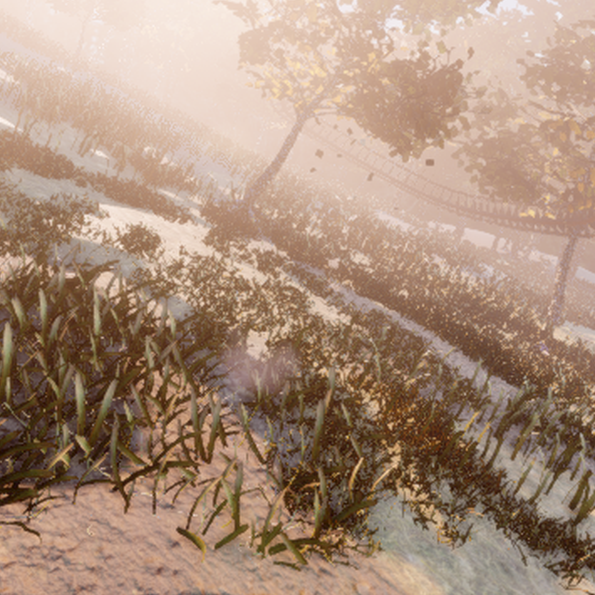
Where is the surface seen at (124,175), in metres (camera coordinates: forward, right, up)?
(19.66, -6.70, 4.77)

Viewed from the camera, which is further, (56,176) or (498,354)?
(498,354)

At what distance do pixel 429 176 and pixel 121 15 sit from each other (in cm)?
5022

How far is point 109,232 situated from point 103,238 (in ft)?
2.00

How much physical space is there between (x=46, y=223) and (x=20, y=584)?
30.7ft

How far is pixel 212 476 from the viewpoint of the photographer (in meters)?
6.33

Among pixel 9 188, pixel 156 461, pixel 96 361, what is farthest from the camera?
pixel 9 188

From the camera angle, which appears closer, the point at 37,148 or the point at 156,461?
the point at 156,461

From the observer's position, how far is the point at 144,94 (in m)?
44.9

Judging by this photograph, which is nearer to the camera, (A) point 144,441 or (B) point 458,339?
(A) point 144,441

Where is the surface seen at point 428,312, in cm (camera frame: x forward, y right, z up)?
(2058, 468, -40)

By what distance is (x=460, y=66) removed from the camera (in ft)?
63.8

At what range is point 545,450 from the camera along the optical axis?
12939 millimetres

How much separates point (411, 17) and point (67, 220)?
18116 mm

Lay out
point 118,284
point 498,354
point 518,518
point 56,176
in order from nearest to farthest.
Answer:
point 518,518 → point 118,284 → point 56,176 → point 498,354

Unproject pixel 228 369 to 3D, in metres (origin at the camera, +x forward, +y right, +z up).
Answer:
(9.14, -1.20, -1.16)

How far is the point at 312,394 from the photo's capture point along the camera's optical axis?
30.9ft

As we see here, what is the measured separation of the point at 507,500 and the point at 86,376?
664 centimetres

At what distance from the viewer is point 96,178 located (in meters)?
16.7

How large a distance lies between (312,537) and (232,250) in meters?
12.7

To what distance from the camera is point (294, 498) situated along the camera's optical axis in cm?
646

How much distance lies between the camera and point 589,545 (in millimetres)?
8829

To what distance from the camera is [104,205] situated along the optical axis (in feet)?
50.1
